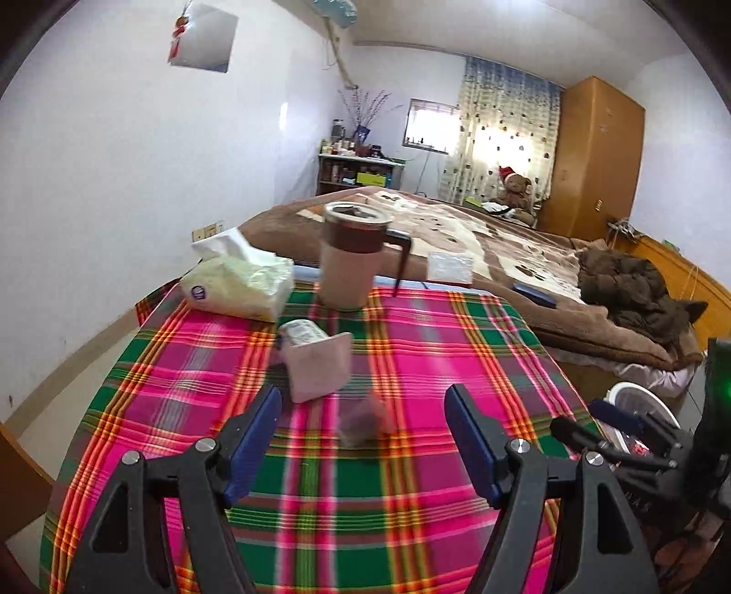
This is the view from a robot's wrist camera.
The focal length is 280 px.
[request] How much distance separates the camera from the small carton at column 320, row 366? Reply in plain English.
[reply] Looks like 24.1 centimetres.
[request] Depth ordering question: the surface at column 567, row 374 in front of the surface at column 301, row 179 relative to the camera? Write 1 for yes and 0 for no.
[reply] 1
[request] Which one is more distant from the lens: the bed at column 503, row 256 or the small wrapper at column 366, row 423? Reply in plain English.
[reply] It would be the bed.
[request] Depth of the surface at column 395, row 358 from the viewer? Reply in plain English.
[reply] Approximately 31.5 centimetres.
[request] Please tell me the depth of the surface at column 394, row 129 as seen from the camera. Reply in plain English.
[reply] About 229.2 centimetres.
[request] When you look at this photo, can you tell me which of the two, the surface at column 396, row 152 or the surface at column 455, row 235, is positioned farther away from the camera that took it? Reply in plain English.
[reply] Probably the surface at column 396, row 152.
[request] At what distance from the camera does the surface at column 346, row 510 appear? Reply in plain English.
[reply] 16.6 centimetres.
